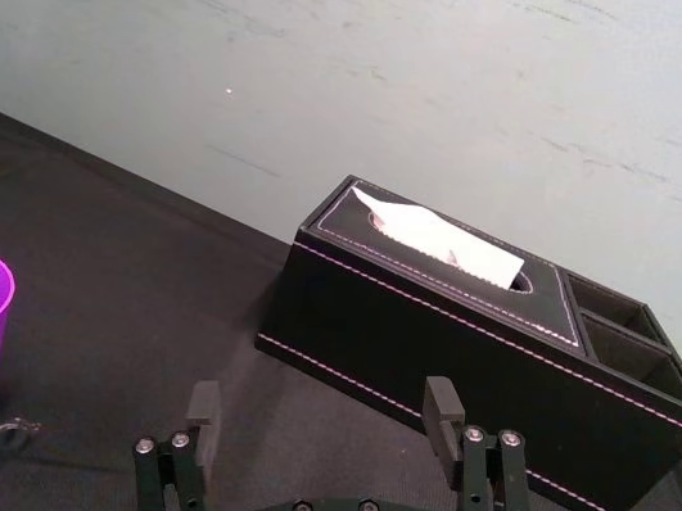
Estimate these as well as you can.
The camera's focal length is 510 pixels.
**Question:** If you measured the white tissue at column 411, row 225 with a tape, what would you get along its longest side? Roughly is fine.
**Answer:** 11 centimeters

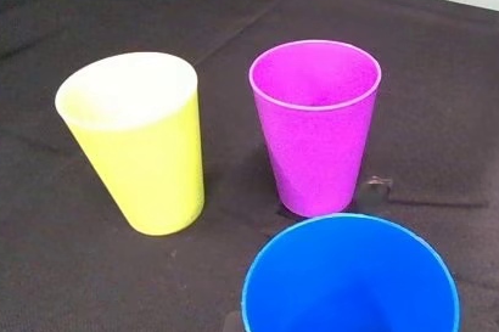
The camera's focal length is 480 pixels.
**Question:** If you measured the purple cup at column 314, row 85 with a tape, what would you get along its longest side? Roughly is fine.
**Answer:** 9 centimeters

